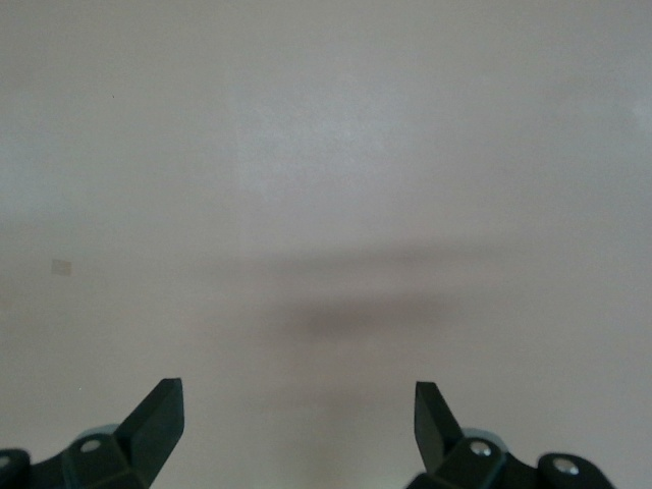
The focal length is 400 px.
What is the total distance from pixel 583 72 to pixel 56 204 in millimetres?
772

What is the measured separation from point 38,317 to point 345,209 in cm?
50.0

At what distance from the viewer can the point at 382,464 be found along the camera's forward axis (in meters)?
0.615

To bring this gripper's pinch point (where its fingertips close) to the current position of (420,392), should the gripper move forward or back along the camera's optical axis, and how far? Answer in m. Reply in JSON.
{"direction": "back", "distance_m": 0.018}

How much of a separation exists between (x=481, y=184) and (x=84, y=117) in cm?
57.6

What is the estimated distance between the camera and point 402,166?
557 millimetres

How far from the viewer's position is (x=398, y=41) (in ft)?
1.757

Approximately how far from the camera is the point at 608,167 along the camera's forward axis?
549mm

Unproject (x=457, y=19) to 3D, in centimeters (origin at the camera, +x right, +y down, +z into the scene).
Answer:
(17.5, -30.7, 53.0)

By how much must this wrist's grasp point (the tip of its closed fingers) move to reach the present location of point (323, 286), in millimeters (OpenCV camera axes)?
(3, 0, 418)

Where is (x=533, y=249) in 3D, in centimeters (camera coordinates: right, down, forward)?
(29.6, 0.4, 56.6)

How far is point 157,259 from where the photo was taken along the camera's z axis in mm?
584

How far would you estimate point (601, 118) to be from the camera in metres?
0.541

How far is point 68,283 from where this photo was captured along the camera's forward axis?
59.3cm

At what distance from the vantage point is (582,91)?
21.14 inches

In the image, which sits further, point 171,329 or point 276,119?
point 171,329

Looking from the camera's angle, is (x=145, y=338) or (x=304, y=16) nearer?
(x=304, y=16)

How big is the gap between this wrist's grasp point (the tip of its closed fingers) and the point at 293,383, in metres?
0.466

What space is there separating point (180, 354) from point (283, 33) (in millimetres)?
491

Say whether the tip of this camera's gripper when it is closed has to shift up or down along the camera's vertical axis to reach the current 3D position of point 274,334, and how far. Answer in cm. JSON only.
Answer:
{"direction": "down", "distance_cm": 7.3}

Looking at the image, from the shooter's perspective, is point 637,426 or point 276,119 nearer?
point 276,119

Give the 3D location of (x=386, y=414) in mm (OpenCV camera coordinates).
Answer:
(89, 259, 604)

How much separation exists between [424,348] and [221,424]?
0.336 m

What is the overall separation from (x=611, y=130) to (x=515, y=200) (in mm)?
159

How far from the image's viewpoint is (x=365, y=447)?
612 millimetres
